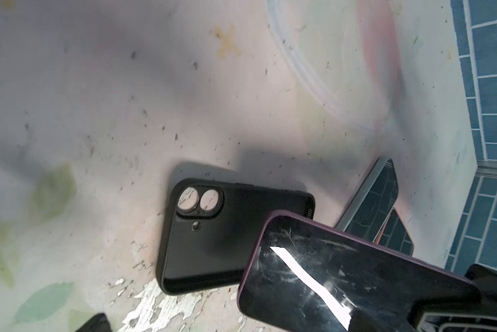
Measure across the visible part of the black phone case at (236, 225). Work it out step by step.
True span ~ 7.5 cm
Opposite edges: (229, 284), (242, 184)
Span in the image = sqrt((242 - 229)**2 + (284 - 184)**2) = 101 px
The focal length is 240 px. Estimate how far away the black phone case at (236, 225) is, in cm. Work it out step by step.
Depth = focal length * true span / span in the image = 240 * 7.5 / 101 = 17.8 cm
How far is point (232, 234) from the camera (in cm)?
19.0
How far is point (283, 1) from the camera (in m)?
0.186
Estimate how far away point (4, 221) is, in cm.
11.2
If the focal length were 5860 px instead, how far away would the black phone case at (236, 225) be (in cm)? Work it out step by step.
Depth = focal length * true span / span in the image = 5860 * 7.5 / 101 = 435.1 cm
